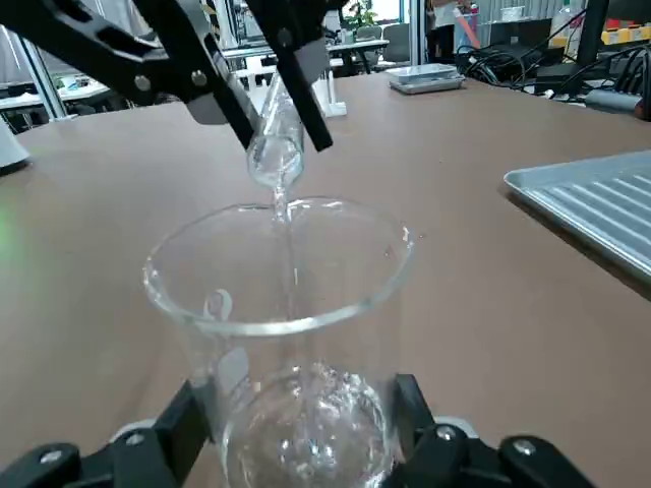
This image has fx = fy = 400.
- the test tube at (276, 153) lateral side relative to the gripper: left
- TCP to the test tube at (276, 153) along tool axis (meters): 0.030
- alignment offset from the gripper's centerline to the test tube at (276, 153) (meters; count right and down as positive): [-0.014, -0.093]
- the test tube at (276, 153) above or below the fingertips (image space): above
